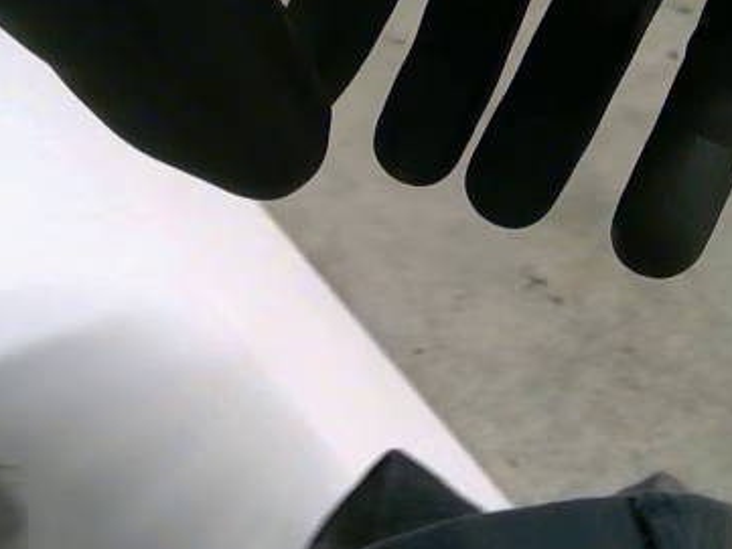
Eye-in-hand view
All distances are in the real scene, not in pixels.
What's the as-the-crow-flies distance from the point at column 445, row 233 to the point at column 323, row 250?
Around 8.5 centimetres, point to point.
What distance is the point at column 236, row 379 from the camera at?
The depth is 34.4 centimetres.
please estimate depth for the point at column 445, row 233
The camera is 53.1 centimetres from the point at column 445, row 233.
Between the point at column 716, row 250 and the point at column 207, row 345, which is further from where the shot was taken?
The more distant is the point at column 716, row 250.
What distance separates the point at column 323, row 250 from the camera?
The camera is 55.1 centimetres from the point at column 323, row 250.
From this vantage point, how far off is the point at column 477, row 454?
55.2 centimetres.
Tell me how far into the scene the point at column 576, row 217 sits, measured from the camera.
Its depth is about 51.4 centimetres.
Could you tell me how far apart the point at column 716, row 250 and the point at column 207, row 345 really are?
Roughly 33.1 centimetres.
